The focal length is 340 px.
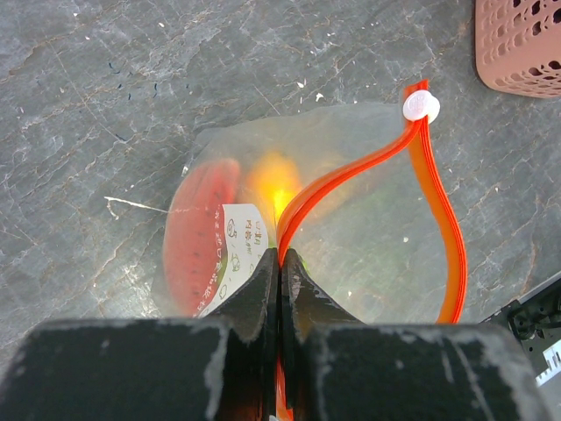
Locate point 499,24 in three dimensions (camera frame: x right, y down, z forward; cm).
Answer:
(25.2, -21.8, 39.9)

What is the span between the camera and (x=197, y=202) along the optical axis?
35.0 cm

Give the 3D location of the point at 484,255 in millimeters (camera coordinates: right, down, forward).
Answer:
(265, 61, 453)

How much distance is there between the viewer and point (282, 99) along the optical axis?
382 mm

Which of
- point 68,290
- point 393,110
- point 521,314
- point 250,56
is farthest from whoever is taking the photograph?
point 521,314

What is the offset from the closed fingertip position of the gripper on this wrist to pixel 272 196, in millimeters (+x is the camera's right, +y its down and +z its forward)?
(-12, -34, 222)

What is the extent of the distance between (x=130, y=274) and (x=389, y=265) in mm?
291

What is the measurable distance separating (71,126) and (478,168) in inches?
18.92

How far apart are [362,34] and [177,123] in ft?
0.802

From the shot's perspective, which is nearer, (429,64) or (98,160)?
(98,160)

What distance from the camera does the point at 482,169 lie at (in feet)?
1.491

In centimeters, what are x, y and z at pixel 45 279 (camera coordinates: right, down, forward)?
(-22.8, 6.6, 32.0)

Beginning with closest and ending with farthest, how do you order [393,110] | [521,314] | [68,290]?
[68,290] < [393,110] < [521,314]

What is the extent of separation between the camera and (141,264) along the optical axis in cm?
34.2

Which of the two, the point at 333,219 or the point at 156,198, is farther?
the point at 333,219

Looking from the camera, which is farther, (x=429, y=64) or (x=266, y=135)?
(x=429, y=64)

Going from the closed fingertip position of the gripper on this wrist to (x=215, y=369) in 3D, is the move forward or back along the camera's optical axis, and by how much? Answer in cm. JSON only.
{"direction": "back", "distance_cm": 11.7}

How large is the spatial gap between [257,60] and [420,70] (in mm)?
210

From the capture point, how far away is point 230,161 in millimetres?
361

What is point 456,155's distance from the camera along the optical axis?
1.456 ft

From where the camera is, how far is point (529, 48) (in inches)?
14.85

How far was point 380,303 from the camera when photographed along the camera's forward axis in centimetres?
41.2

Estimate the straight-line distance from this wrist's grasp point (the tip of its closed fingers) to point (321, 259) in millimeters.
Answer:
250

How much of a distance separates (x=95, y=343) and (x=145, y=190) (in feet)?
1.105

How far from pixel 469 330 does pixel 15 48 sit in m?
0.423

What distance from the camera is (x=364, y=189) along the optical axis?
0.407 meters

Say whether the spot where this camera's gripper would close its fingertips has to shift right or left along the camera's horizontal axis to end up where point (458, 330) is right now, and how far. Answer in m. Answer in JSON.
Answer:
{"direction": "right", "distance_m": 0.019}
